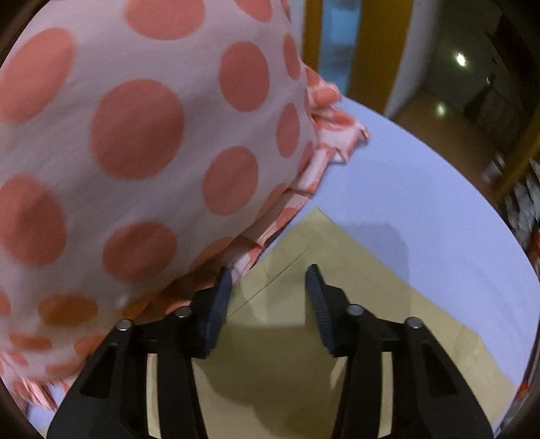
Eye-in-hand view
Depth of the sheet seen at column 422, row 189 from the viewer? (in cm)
roughly 14.8 cm
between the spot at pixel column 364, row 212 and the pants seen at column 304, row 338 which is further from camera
the spot at pixel column 364, row 212
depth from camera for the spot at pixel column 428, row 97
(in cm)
roughly 132.2 cm
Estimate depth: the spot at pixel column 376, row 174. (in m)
roughly 0.154 m
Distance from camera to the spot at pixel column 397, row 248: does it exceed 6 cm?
yep
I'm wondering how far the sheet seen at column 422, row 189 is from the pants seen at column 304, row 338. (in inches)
roughly 6.2 in
